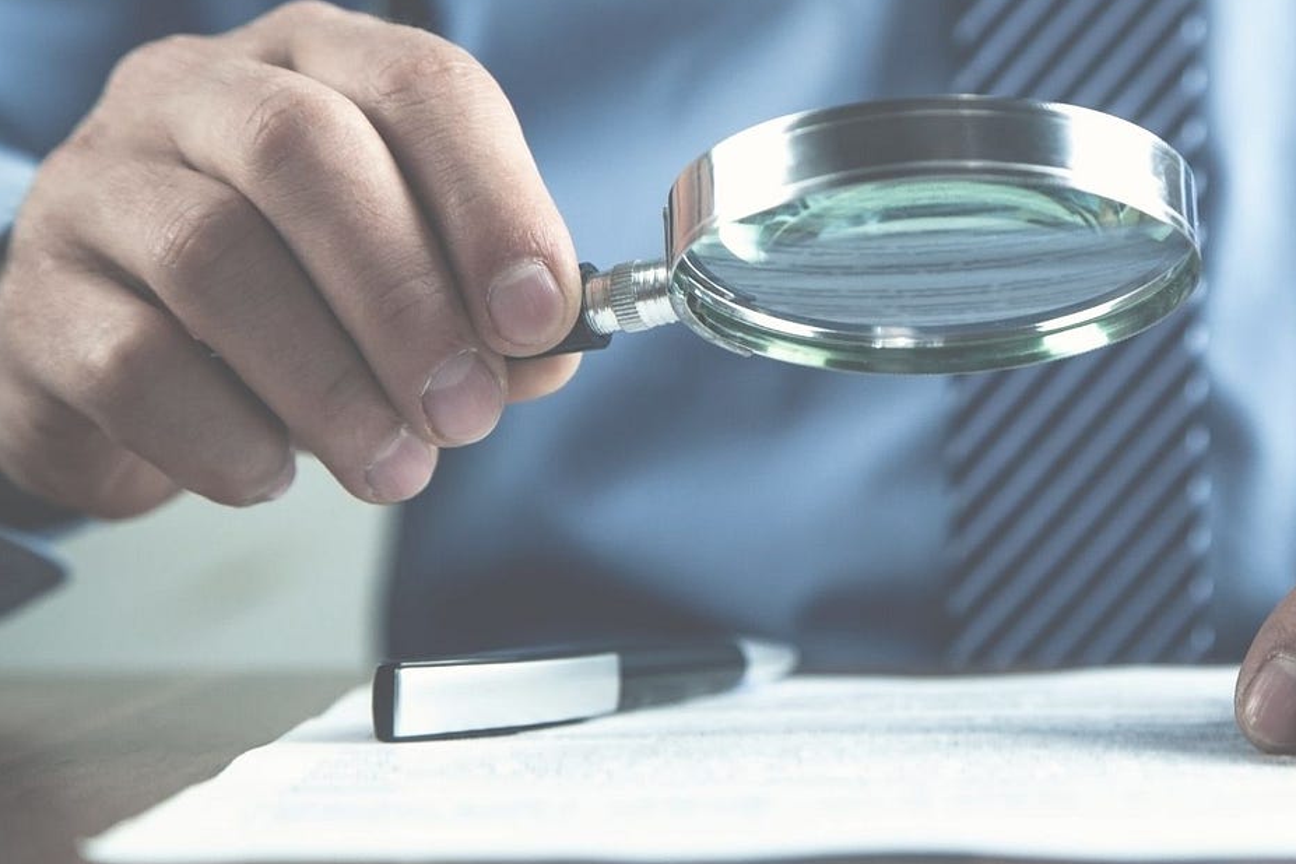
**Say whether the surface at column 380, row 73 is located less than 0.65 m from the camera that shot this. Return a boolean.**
true

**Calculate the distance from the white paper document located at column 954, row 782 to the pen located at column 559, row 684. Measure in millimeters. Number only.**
81

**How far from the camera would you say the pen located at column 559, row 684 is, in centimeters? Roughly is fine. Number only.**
35

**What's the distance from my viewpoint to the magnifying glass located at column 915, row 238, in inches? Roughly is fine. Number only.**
13

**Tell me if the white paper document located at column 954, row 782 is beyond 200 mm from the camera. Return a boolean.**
true

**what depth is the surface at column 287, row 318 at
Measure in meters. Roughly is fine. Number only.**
0.35

